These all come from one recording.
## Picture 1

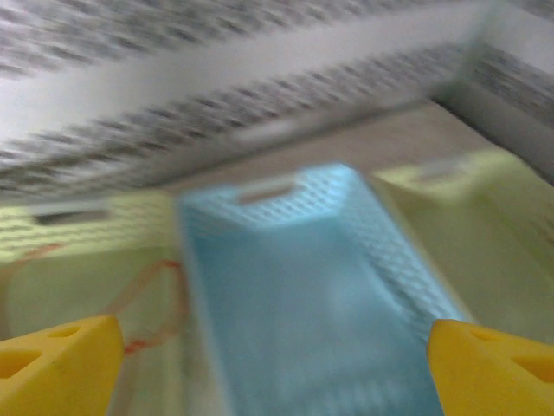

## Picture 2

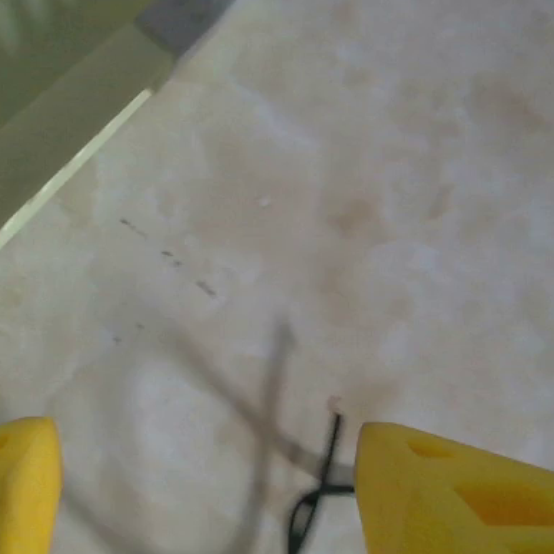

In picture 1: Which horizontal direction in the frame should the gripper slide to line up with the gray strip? left
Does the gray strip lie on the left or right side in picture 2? left
